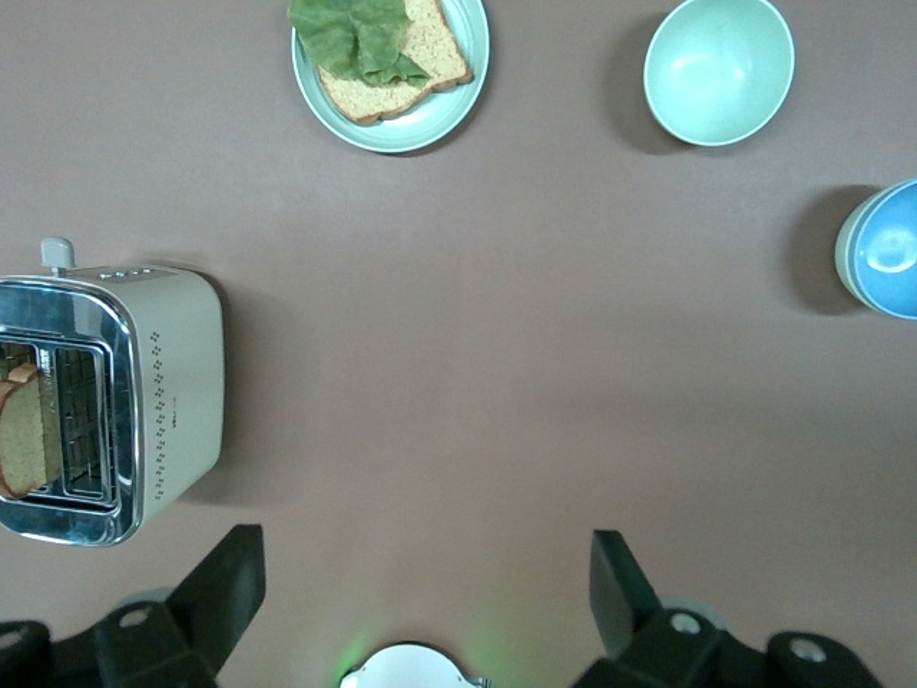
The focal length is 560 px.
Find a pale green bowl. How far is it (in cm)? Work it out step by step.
Position in the image: (721, 56)
Opposite edges: (645, 73), (793, 73)
Size in pixels = 793 - 645 = 148 px
Physical size ≈ 13.2 cm
Distance from the camera = focal length * physical size / size in pixels = 560 * 13.2 / 148 = 49.9 cm
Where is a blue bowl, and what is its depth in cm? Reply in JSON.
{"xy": [877, 240], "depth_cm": 56.6}
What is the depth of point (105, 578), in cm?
73.1
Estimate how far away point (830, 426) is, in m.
0.627
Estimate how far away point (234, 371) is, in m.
0.658
